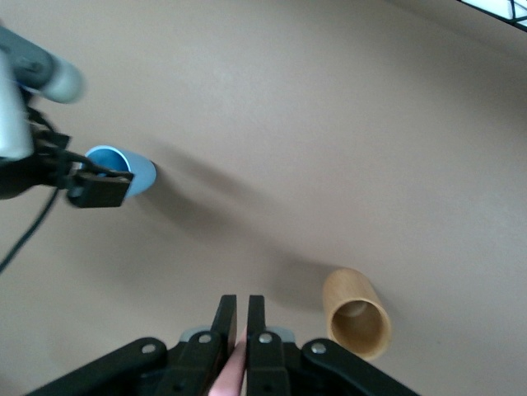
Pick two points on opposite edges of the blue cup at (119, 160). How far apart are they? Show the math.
Real size ≈ 9.1 cm
Opposite edges: (105, 145), (147, 189)
Size in pixels = √((147 - 105)² + (189 - 145)²) = 61 px
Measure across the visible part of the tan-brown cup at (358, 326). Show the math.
Real size ≈ 13.7 cm
Opposite edges: (330, 274), (375, 357)
Size in pixels = √((375 - 330)² + (357 - 274)²) = 94 px
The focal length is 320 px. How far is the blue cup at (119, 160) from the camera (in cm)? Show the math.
Distance = focal length · real size / size in pixels = 320 · 9.1 / 61 = 47.7 cm
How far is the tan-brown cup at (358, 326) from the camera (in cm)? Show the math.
Distance = focal length · real size / size in pixels = 320 · 13.7 / 94 = 46.6 cm
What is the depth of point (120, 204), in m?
0.338
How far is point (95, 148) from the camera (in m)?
0.450
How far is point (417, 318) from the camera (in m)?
0.510
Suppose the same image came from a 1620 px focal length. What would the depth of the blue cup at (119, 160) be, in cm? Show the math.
Distance = focal length · real size / size in pixels = 1620 · 9.1 / 61 = 241.7 cm
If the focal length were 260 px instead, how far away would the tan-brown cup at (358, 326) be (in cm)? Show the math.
Distance = focal length · real size / size in pixels = 260 · 13.7 / 94 = 37.9 cm
